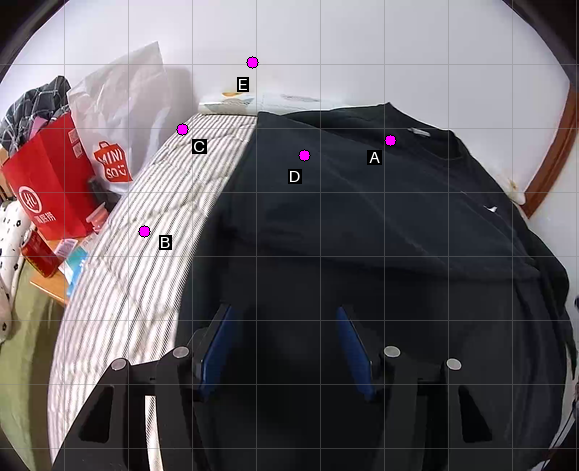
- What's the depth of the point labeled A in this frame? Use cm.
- 30.5 centimetres.
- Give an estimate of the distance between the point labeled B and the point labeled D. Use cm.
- 17.5 centimetres.
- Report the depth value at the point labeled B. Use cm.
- 17.8 centimetres.
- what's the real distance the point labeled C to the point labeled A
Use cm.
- 34.3 centimetres.
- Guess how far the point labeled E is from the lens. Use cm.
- 29.3 centimetres.
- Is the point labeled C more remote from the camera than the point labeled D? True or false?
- True.
